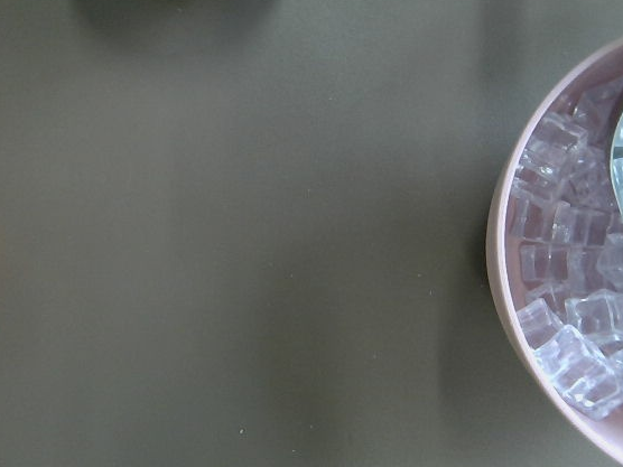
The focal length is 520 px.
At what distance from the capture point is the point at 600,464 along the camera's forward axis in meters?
0.293

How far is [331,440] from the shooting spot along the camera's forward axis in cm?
29.9

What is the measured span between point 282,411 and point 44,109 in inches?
9.23

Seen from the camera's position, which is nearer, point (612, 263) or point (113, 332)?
point (612, 263)

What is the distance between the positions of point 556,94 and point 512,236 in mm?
93

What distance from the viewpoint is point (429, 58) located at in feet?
1.041

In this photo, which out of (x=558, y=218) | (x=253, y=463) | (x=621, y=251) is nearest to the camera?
(x=621, y=251)

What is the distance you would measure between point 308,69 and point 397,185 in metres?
0.090

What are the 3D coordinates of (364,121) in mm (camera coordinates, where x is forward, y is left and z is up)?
(315, -32, 68)

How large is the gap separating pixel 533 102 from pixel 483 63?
39mm

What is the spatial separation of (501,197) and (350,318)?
0.126 metres

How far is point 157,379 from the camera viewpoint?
30.4cm

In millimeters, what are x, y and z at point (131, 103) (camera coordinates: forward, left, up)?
(319, 111, 80)

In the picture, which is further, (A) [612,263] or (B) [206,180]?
(B) [206,180]

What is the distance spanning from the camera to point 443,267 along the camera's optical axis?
30.6cm

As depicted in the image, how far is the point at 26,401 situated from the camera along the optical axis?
304 mm

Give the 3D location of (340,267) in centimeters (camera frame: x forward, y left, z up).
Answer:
(30.8, -1.7, -2.0)

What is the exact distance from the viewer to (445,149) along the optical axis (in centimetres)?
31.2

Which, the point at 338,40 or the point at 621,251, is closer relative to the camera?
the point at 621,251

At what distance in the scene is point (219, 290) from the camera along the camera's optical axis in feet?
1.010

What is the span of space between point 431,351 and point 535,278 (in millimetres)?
71

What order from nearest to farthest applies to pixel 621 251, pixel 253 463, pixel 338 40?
pixel 621 251 → pixel 253 463 → pixel 338 40

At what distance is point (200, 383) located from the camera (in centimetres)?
30.3
